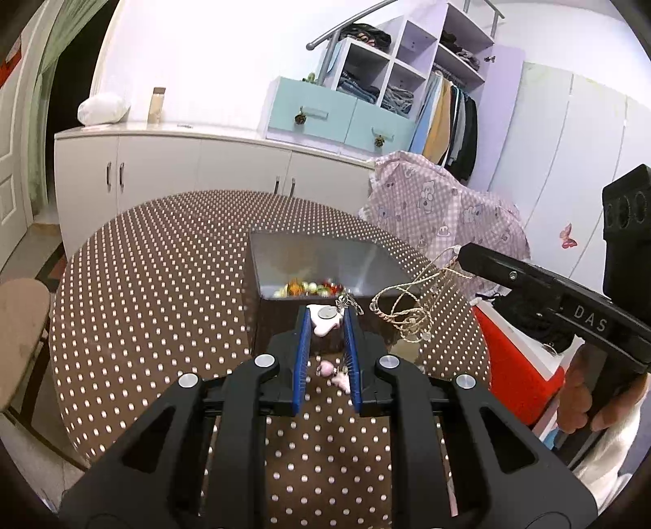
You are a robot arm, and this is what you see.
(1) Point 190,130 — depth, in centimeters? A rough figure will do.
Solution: 82 centimeters or so.
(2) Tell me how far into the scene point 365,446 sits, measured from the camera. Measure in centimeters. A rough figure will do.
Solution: I'd say 13 centimeters.
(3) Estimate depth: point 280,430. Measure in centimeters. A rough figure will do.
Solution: Point 280,430 sits about 13 centimeters away.
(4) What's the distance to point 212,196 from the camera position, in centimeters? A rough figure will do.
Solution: I'd estimate 43 centimeters.
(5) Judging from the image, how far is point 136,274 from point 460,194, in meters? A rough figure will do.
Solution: Roughly 0.91 meters.
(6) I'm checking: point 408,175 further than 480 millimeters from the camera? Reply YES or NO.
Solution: YES
